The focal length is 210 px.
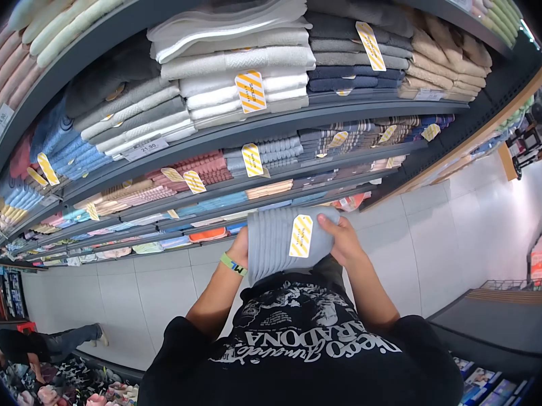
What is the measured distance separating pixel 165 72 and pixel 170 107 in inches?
2.95

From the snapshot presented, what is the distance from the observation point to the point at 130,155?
13.14 inches

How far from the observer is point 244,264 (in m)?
0.416

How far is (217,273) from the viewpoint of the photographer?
1.336 feet

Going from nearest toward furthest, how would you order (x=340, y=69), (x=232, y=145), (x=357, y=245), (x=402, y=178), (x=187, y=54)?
(x=187, y=54) → (x=340, y=69) → (x=357, y=245) → (x=232, y=145) → (x=402, y=178)

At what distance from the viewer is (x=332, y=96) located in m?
0.335

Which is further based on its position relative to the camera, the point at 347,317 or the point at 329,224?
the point at 329,224

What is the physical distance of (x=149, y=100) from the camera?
9.63 inches

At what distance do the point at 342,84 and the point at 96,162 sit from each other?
1.718 feet

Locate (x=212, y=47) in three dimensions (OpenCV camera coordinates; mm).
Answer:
(-72, -194, 200)

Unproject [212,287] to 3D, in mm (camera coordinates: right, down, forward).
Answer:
(-121, 175, 397)

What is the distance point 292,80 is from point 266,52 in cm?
7.6

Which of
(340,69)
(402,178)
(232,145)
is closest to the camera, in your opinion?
(340,69)

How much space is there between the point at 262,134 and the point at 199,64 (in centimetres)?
26.4

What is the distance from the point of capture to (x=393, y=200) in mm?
1411

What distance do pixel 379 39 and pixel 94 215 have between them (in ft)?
2.786

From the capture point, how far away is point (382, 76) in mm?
292

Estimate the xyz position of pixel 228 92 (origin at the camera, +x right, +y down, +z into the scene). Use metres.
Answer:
(-0.064, -0.171, 0.286)

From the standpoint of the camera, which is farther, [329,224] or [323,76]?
[329,224]

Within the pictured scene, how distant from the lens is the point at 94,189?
14.75 inches

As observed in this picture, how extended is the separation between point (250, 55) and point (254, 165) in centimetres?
29.7

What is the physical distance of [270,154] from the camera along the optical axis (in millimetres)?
495

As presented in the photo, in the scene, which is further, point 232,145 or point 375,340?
point 232,145
